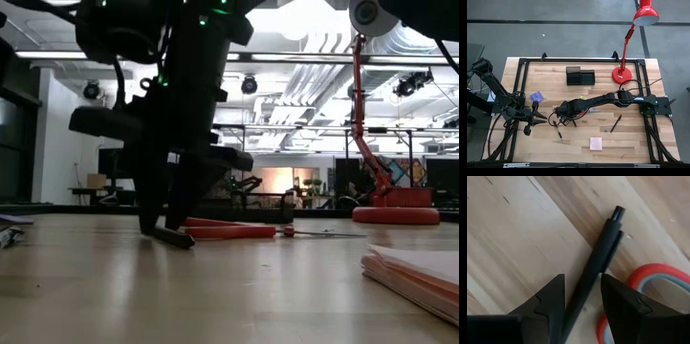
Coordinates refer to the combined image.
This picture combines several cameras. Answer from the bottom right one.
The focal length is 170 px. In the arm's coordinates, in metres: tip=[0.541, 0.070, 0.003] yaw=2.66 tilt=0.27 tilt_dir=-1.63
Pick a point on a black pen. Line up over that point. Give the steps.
Black pen: at (594, 275)
Spot straight below the gripper: (585, 280)
Offset right in the picture ~ 0.006 m
Offset up in the picture ~ 0.004 m
Picture right, in the arm's axes = (cos(yaw), sin(yaw)) = (cos(2.66), sin(2.66)) = (-0.886, 0.463)
Picture up, in the arm's axes = (-sin(yaw), cos(yaw)) = (-0.463, -0.886)
Move = offset right * picture right + offset up * picture up = 0.006 * (-0.886, 0.463) + 0.004 * (-0.463, -0.886) = (-0.007, -0.001) m
New position = tip + move = (0.541, 0.070) + (-0.007, -0.001) = (0.534, 0.069) m
Length of the move = sqrt((-0.007)**2 + (-0.001)**2) = 0.007 m
Already lined up (within 0.02 m)? 0.007 < 0.02, so yes
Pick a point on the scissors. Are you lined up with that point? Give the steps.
Scissors: at (668, 278)
Spot straight below the gripper: (585, 280)
Offset right in the picture ~ 0.051 m
Offset up in the picture ~ 0.003 m
Picture right, in the arm's axes = (cos(yaw), sin(yaw)) = (cos(2.66), sin(2.66)) = (-0.886, 0.463)
Picture up, in the arm's axes = (-sin(yaw), cos(yaw)) = (-0.463, -0.886)
Move = offset right * picture right + offset up * picture up = 0.051 * (-0.886, 0.463) + 0.003 * (-0.463, -0.886) = (-0.047, 0.021) m
New position = tip + move = (0.541, 0.070) + (-0.047, 0.021) = (0.494, 0.091) m
Length of the move = sqrt((-0.047)**2 + 0.021**2) = 0.051 m
Lined up (within 0.02 m)? 0.051 >= 0.02, so no
